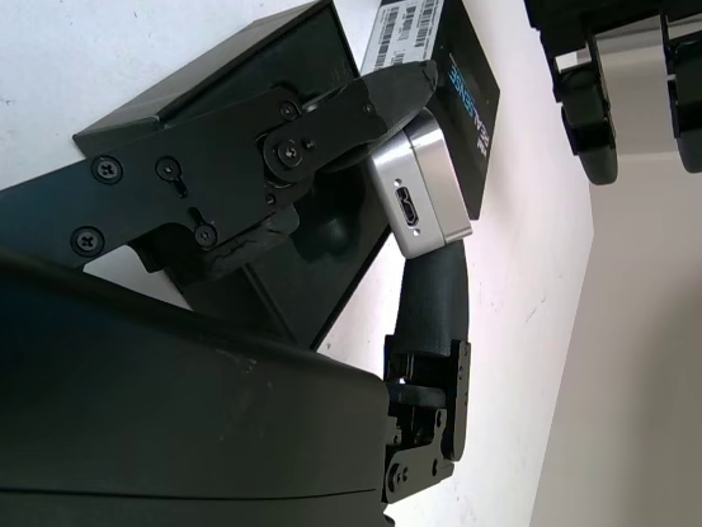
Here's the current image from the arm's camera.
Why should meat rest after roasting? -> So it keeps more of its juices.
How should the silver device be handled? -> Gently, keeping its port clear.
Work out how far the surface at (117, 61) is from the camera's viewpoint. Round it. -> 6 in
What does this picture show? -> A black robotic hand is holding a small silver device with a port on its side, with dark boxes on a white surface behind it.
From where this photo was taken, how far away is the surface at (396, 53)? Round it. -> 10 in
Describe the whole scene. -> Black mechanical fingers reach in and grip a small silver metal device above a white surface. Dark boxes lie nearby, one of them with a white barcode label and blue and white lettering. More black gripper-like parts are visible in the top right corner, in front of a plain pale background.
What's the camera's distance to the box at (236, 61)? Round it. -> 5 in
